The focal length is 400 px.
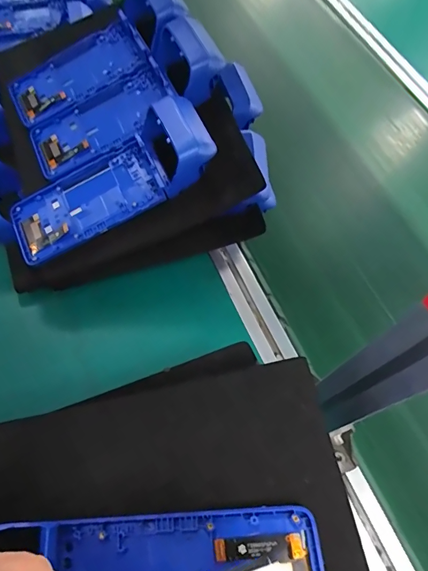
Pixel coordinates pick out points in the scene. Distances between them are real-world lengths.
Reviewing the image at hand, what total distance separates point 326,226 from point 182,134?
758 millimetres

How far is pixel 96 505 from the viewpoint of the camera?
258 mm

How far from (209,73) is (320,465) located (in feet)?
1.25

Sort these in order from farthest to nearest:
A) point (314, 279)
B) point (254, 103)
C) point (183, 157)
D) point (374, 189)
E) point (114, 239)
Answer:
point (314, 279) → point (374, 189) → point (254, 103) → point (114, 239) → point (183, 157)

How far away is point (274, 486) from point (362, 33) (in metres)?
0.80

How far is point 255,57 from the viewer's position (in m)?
0.85

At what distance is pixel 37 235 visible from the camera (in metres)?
0.44

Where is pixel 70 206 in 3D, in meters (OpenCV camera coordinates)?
(-0.159, -0.087, 0.441)

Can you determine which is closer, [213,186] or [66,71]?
[213,186]

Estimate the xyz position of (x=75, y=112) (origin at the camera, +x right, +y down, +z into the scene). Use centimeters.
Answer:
(-16.5, -20.5, 48.2)

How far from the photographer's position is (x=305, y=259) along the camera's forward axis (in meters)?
1.13

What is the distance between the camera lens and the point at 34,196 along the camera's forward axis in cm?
45.1

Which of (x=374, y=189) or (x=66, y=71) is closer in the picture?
(x=66, y=71)

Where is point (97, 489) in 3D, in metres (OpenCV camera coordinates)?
(-0.081, 0.143, 0.267)

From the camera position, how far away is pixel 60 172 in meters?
0.45

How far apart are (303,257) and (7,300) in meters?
0.84

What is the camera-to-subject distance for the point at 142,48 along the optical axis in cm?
47.4

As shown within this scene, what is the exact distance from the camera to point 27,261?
42.9 cm

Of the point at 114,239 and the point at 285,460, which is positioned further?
the point at 114,239

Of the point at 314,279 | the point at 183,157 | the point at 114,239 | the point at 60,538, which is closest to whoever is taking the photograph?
the point at 60,538

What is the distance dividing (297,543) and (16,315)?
1.252 ft

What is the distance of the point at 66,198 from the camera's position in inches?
17.67
